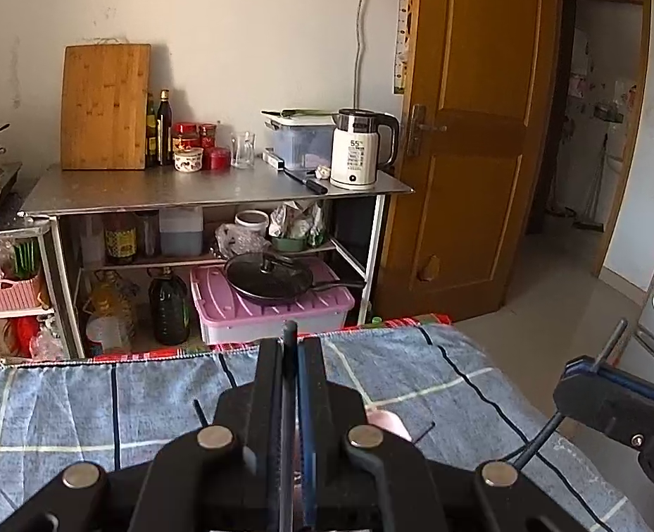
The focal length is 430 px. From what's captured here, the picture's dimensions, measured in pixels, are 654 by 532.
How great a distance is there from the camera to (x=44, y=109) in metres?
1.19

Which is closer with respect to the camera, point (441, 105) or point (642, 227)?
point (441, 105)

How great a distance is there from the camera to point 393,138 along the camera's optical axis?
4.274 ft

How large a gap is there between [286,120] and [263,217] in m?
0.41

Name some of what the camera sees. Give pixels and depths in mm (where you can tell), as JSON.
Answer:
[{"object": "blue checked cloth", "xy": [68, 431], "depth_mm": 429}, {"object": "black chopstick", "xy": [288, 431]}]

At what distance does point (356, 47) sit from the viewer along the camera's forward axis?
1559 millimetres

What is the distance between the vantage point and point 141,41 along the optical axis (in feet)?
4.06

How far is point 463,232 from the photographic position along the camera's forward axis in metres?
1.75

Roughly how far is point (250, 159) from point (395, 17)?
2.805 ft

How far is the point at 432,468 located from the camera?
7.5cm

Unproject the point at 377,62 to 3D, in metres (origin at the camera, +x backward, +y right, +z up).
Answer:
(-1.626, 0.221, 0.823)

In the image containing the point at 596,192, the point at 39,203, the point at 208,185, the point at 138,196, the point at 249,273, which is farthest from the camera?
the point at 596,192

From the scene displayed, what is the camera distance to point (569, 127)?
10.058 feet

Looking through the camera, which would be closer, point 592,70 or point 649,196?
point 649,196

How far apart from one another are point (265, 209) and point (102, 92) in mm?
757

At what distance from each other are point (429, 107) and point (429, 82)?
0.296 ft

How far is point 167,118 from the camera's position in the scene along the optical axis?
1.36 meters

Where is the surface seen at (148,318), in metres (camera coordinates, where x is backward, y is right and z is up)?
(-1.611, -0.704, -0.214)
